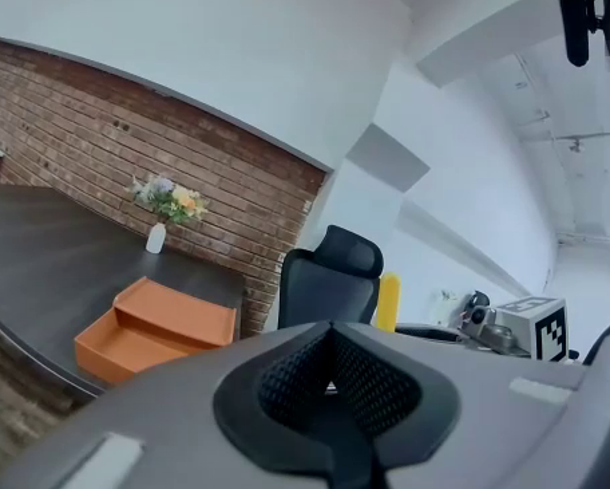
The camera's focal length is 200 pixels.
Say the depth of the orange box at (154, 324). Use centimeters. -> about 32.9 centimeters
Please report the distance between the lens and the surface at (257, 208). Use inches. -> about 38.9 inches
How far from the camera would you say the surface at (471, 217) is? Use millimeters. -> about 1283 millimeters
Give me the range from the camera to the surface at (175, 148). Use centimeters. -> about 82.5 centimeters
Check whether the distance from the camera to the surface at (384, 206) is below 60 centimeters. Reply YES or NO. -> NO
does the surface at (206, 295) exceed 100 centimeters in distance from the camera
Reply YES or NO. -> NO
